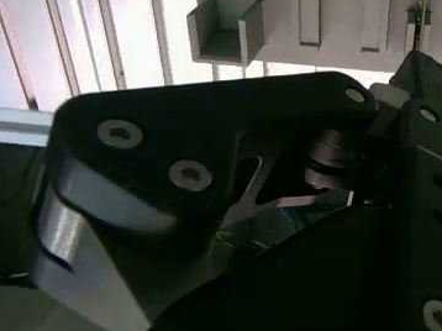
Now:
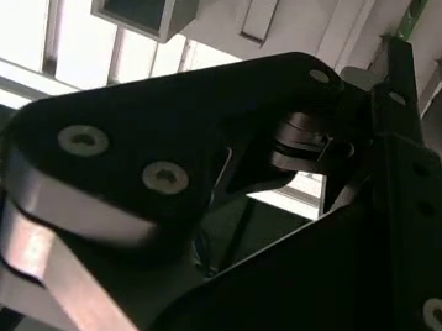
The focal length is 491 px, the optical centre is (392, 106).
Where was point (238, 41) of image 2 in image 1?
[300, 50]
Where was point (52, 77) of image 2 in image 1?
hidden
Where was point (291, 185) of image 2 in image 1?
hidden
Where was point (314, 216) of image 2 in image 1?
hidden
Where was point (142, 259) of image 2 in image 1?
on the gripper
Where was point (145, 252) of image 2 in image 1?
on the gripper
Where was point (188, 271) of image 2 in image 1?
on the gripper
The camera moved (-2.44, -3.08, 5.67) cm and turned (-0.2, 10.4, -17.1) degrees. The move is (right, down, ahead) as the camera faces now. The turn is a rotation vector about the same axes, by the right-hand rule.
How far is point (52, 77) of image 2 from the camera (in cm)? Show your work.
Same point in image 1: hidden, so can't triangulate
Estimated depth ~ 31.0 cm
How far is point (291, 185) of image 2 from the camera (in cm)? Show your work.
Same point in image 1: hidden, so can't triangulate
Estimated depth ~ 34.8 cm
